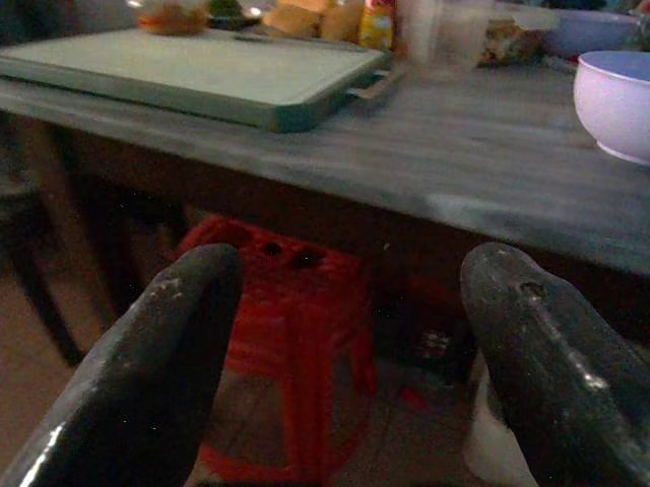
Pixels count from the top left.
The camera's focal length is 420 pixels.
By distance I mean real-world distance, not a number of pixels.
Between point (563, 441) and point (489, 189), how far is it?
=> 23.9 cm
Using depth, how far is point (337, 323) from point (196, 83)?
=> 33.8 cm
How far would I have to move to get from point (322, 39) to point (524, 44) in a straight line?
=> 28.8 cm
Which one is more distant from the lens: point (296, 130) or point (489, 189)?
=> point (296, 130)
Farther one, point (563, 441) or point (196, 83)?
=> point (196, 83)
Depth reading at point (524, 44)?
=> 58.5 cm
